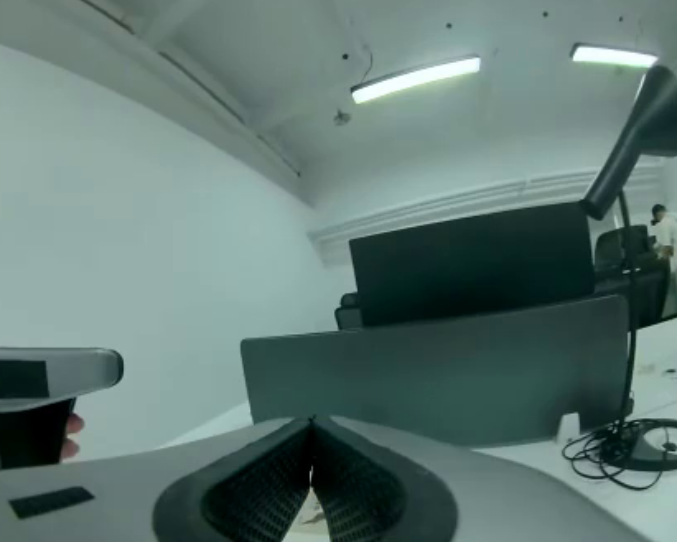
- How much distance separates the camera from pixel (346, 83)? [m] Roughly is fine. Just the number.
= 2.3
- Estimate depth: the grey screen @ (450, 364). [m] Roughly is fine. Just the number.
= 0.4
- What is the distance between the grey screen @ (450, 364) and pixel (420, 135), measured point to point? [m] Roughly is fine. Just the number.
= 3.6
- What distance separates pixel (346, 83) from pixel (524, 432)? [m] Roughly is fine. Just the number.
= 3.0
